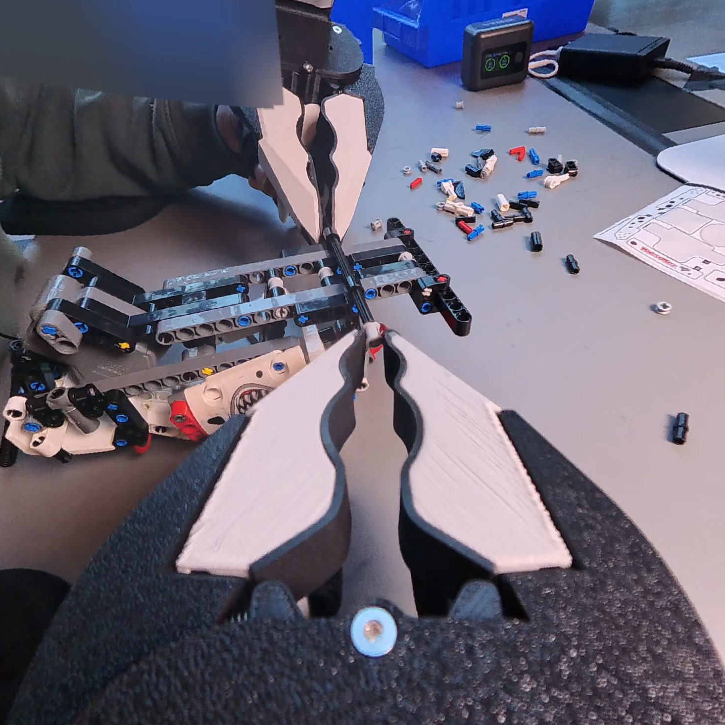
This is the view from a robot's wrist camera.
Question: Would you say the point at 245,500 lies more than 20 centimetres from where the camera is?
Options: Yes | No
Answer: No

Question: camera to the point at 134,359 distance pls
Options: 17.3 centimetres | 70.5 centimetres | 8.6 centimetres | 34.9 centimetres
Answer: 17.3 centimetres

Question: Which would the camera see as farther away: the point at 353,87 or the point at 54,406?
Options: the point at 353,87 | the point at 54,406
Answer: the point at 353,87

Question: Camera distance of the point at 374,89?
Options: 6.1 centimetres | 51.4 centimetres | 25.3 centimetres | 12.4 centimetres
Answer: 25.3 centimetres

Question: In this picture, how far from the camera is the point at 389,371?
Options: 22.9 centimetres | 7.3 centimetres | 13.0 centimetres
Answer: 13.0 centimetres

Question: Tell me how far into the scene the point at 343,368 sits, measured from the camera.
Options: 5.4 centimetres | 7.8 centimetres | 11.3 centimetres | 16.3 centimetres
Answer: 11.3 centimetres

